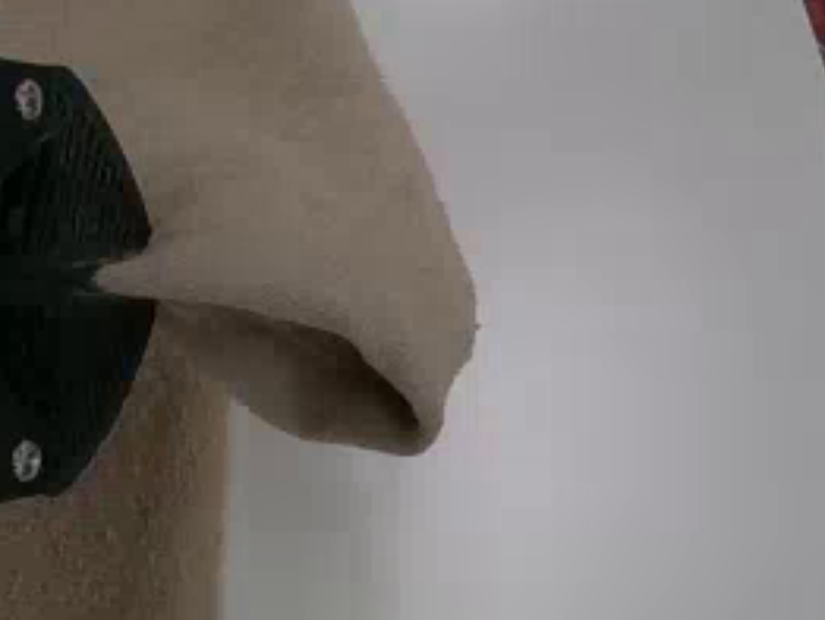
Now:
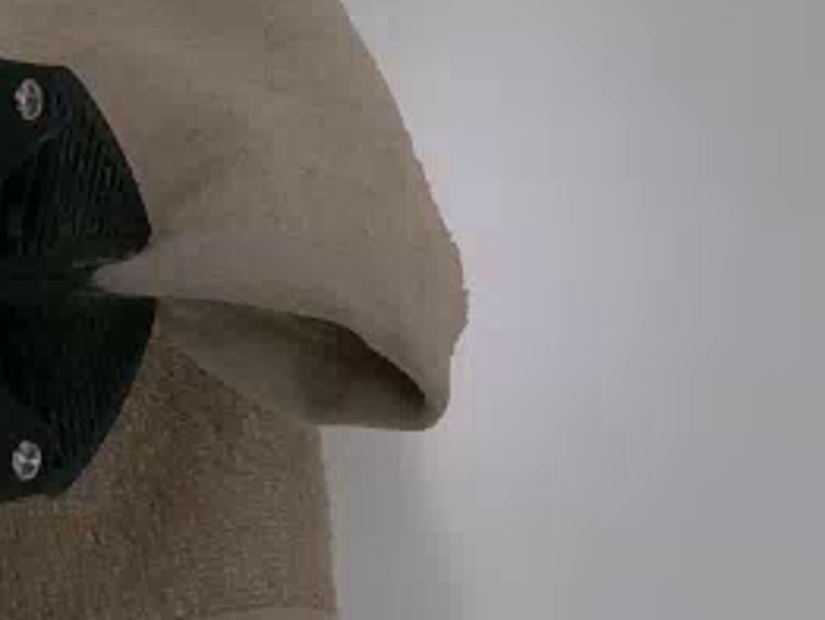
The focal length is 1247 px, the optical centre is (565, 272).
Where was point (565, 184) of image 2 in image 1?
out of view
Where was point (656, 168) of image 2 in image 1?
out of view
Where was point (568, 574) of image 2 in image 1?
out of view
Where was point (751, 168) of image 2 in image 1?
out of view
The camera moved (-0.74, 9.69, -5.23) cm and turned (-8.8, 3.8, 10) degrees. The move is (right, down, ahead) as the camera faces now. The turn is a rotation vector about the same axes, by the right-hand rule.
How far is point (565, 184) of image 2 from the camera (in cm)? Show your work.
Match in image 1: out of view, so can't triangulate
Estimated depth ≈ 45.4 cm
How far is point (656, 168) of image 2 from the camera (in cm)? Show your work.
Match in image 1: out of view, so can't triangulate
Estimated depth ≈ 49.1 cm
